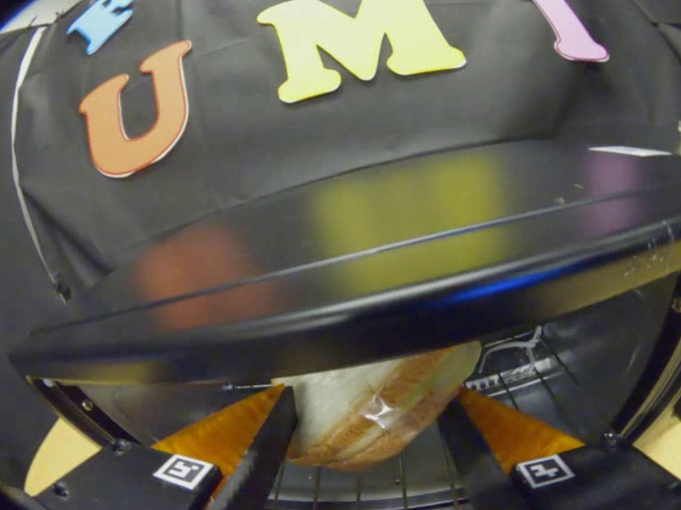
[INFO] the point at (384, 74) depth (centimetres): 43.5
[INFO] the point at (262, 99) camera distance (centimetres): 45.4
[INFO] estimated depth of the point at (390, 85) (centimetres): 44.2
